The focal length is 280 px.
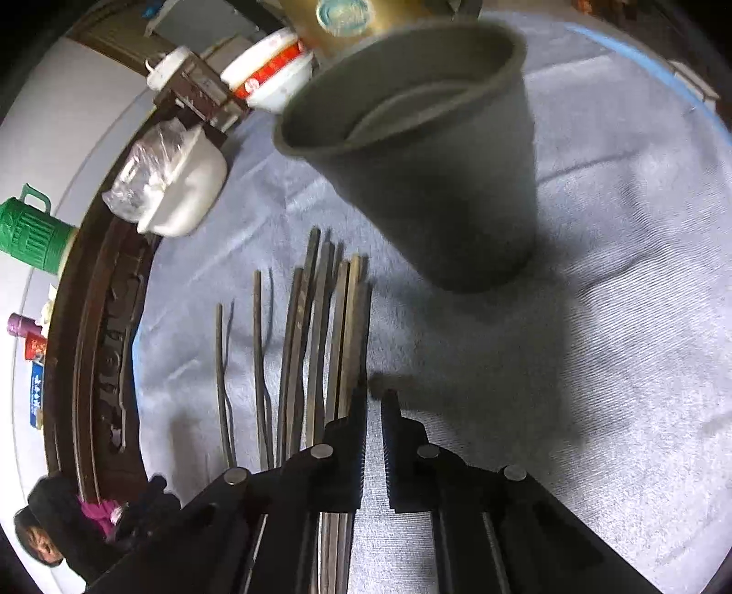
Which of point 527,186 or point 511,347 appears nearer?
point 527,186

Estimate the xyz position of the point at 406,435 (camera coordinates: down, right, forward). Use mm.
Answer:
(38, 12, 89)

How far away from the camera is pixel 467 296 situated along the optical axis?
128 millimetres

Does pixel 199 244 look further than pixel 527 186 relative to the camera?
Yes

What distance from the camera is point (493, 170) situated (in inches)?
2.45

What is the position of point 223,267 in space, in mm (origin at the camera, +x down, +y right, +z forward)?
(-57, -149, 257)

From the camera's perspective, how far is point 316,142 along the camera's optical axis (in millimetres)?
86

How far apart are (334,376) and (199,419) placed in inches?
6.68

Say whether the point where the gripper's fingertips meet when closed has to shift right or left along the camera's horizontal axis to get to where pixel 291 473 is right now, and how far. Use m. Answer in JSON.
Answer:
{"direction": "left", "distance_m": 0.023}

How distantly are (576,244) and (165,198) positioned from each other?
0.406 metres

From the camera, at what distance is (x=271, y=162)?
272 millimetres

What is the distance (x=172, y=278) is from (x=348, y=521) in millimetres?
398

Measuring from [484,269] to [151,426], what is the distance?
438 mm

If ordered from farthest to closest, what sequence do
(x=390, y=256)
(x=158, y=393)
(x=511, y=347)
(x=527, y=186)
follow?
(x=158, y=393), (x=390, y=256), (x=511, y=347), (x=527, y=186)

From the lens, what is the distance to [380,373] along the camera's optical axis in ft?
0.462

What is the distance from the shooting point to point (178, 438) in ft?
0.790

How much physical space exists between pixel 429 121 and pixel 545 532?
0.321 feet

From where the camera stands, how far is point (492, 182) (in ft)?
0.217

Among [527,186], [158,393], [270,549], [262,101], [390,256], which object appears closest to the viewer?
[270,549]

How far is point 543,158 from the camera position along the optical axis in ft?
0.394

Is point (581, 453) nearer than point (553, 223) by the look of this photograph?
Yes

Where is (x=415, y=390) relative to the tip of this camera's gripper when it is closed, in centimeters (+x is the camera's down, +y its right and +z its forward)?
(-0.4, 2.0, 0.1)

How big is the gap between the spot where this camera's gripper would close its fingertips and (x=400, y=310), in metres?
0.048

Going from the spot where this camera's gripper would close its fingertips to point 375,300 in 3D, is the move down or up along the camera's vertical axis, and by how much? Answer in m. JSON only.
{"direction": "up", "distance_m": 0.048}

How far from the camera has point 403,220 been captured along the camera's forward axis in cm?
8.2

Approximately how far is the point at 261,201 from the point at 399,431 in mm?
257

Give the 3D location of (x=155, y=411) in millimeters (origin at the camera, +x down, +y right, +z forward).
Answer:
(120, -290, 286)
